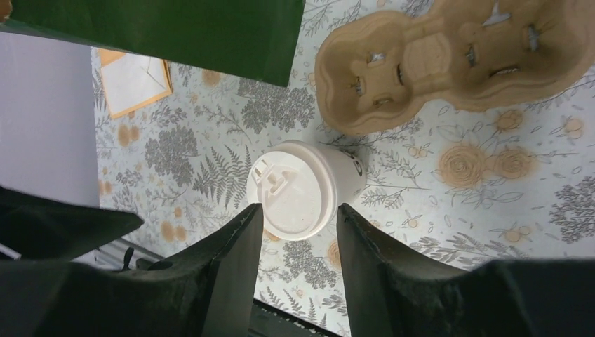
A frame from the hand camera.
How long would a straight line from the spot at pixel 386,312 to the spot at pixel 448,34 be (centimetres)? Leave out the unit.
26.0
Tell me the distance from the viewpoint to the spot at pixel 242,44. (in centimetres) Leave out the unit.
30.7
what is distance of the spot at pixel 448,34 to the camera
(in centimetres) Leave out the unit.
25.2
From this vantage point, how far off is the spot at pixel 578,15 (centimetres)? Leave out the unit.
20.3
Note to self: check how much farther the spot at pixel 169,108 is from the camera than the spot at pixel 386,312. (in centimetres) Leave out the unit.
46.2
distance the spot at pixel 242,44 and the spot at pixel 578,15
(in centimetres) Leave out the unit.
26.8
What is the direct line distance between the spot at pixel 158,250 and the spot at pixel 169,108 (centimetres)? Leave out the unit.
27.8
